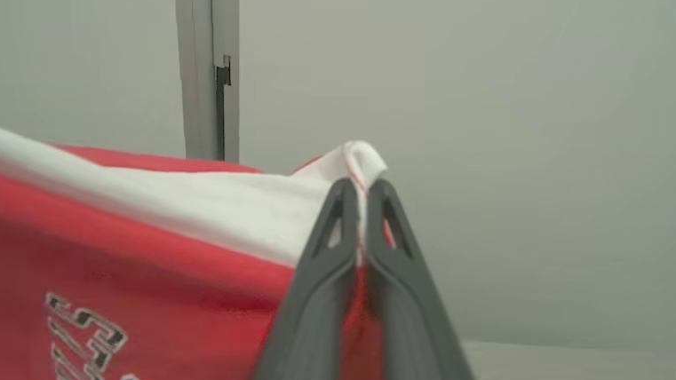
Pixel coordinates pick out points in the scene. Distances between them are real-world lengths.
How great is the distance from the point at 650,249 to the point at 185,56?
2.046 ft

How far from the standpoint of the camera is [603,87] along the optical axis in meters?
0.46

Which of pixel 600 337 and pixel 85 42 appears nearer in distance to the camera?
pixel 85 42

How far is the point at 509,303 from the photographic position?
1.967ft

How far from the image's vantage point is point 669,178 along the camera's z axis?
1.623 ft

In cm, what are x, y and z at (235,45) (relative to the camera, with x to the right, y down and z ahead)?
(-11.2, -15.9, 47.6)

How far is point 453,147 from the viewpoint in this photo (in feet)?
1.66

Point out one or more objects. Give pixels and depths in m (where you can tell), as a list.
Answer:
- garment (22, 278)
- grey vertical post (204, 3): 0.461 m

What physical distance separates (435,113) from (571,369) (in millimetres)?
288

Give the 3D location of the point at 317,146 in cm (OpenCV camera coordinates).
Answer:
(-2.4, -5.3, 51.8)

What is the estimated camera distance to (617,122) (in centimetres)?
47.2

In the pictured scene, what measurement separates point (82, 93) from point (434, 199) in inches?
17.06

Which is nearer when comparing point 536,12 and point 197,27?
point 536,12

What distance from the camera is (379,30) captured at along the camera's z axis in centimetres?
45.3

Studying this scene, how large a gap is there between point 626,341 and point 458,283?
271mm

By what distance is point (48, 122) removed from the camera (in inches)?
20.70

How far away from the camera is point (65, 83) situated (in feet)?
1.65

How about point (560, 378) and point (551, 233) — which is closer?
point (560, 378)
